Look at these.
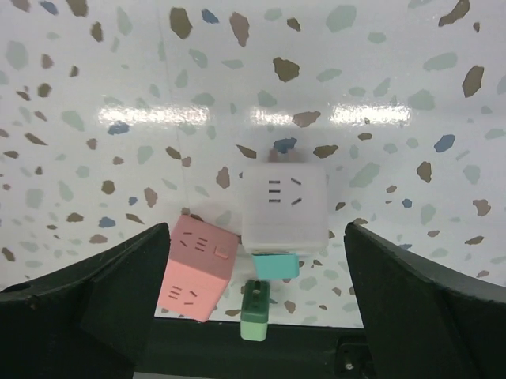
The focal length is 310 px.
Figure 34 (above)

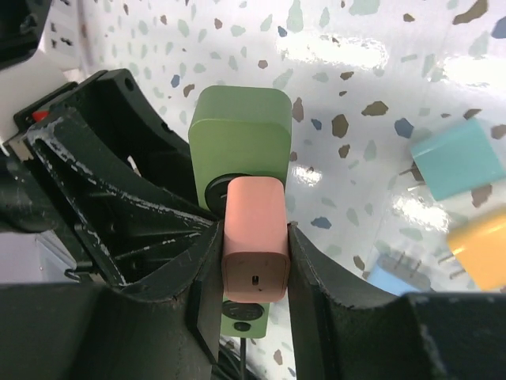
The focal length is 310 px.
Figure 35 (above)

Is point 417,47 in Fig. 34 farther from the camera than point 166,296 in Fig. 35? Yes
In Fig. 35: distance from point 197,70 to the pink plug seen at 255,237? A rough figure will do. Roughly 0.26m
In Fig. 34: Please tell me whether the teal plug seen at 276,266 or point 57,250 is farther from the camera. Point 57,250
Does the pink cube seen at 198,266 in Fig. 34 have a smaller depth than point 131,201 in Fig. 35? No
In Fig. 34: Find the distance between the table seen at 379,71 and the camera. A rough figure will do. Roughly 0.21m
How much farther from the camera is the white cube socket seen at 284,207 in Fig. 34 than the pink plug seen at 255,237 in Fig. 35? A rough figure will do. 0.09m
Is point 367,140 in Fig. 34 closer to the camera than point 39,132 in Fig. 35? No
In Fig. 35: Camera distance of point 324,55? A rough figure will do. Roughly 0.25m
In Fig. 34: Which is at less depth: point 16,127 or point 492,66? Point 492,66
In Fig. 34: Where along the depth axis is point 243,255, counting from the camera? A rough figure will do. Roughly 0.31m
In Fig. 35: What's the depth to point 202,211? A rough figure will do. Roughly 0.16m
